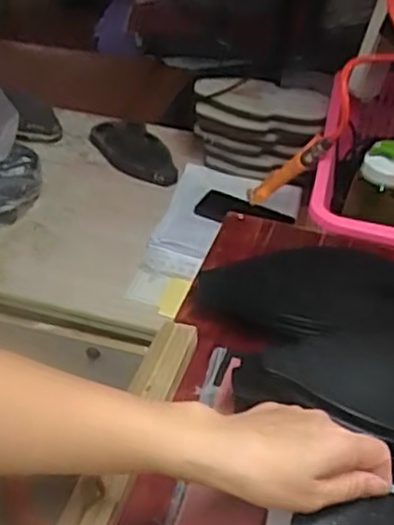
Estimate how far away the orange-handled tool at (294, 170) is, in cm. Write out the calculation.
Edge pixels: (250, 203), (330, 138)
Actual span across the view ≈ 15.2 cm
Apparent span = √((330 - 250)² + (203 - 138)²) = 103 px
Focal length ≈ 690 px
Depth = focal length · actual span / apparent span = 690 · 15.2 / 103 = 101.8 cm
